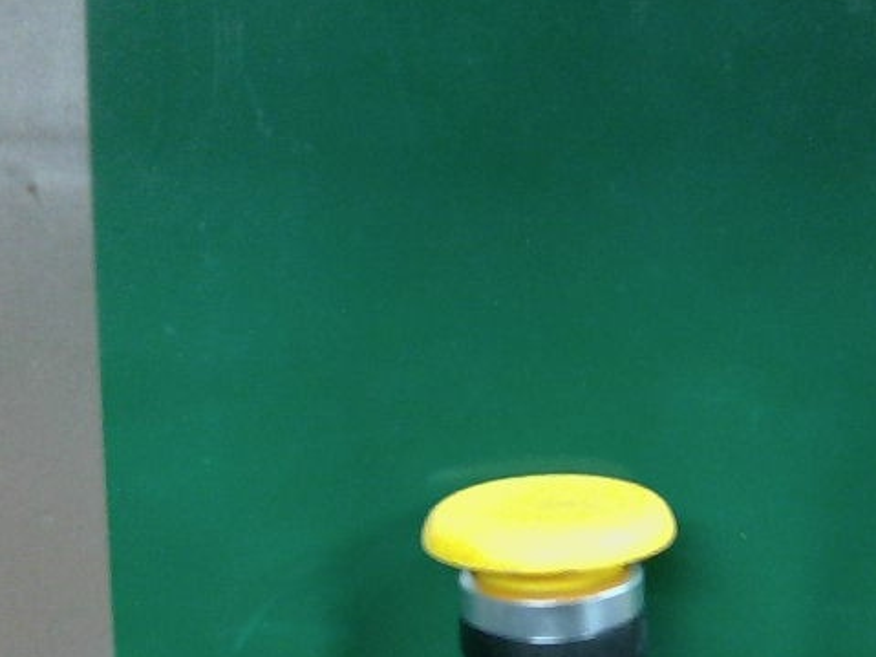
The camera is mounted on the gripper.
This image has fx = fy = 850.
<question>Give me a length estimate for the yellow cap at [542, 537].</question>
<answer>Around 3.9 centimeters.</answer>
